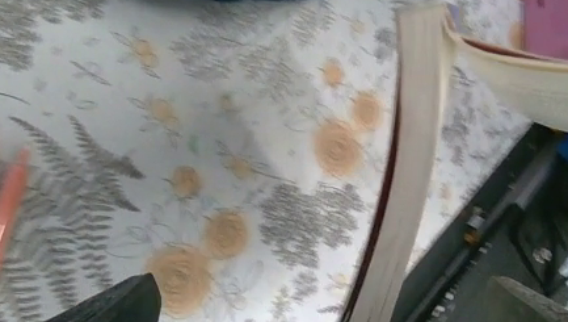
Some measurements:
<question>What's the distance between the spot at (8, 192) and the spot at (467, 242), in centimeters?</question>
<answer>About 34.1 centimeters.</answer>
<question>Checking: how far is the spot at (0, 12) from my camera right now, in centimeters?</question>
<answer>It's about 30.3 centimeters away.</answer>
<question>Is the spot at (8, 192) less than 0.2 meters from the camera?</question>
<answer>No.</answer>
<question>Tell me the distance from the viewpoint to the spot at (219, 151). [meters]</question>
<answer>I'd estimate 0.352 meters.</answer>
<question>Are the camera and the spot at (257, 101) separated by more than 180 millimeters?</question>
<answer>Yes.</answer>
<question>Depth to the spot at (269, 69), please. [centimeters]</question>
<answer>Roughly 38.3 centimeters.</answer>
